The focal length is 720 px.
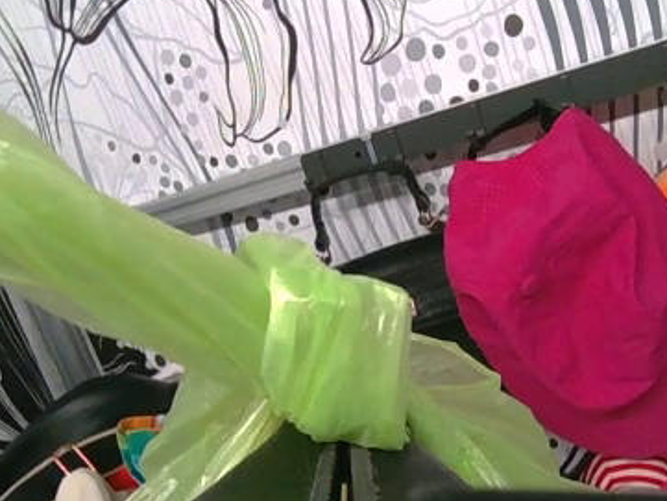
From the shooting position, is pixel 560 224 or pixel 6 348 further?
pixel 6 348

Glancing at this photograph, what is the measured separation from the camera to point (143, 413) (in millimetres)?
668

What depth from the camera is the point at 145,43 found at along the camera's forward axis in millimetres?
686

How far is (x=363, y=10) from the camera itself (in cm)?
60.7

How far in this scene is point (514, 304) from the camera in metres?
0.45

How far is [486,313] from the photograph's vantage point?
1.579ft

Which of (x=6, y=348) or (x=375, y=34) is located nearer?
(x=375, y=34)

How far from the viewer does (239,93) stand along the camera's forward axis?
66.9 cm

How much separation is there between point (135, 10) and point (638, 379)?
1.756 ft

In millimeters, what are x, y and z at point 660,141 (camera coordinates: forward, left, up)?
(557, -253, 84)

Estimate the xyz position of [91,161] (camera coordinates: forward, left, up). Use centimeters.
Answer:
(75.0, 25.0, 9.1)

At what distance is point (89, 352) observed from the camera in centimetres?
82.4

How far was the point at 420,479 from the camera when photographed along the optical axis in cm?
8.6

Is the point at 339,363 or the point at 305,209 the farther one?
the point at 305,209

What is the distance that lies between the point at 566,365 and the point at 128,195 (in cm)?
47.4

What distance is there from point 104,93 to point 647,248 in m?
0.52

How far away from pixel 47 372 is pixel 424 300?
48.3cm
